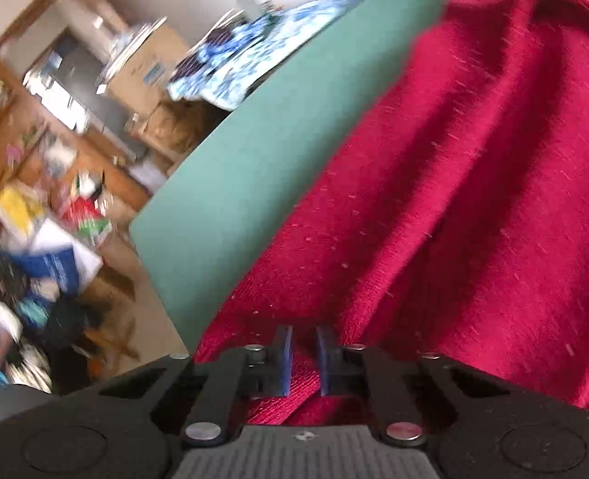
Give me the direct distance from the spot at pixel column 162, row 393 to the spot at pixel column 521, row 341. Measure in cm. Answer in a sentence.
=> I get 11.2 cm.
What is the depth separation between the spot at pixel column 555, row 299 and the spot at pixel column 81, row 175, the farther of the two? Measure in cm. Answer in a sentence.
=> I'd say 177.3 cm.
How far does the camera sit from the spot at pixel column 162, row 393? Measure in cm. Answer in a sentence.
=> It's 6.3 cm away.
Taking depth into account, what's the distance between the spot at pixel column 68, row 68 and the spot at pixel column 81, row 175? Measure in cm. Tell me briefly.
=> Approximately 108.1 cm.
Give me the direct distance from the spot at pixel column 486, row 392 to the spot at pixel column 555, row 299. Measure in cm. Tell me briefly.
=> Close to 7.3 cm.
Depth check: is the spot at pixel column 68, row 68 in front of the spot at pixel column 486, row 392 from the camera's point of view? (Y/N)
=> N
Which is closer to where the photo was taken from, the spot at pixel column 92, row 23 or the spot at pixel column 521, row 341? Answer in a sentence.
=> That would be the spot at pixel column 521, row 341.
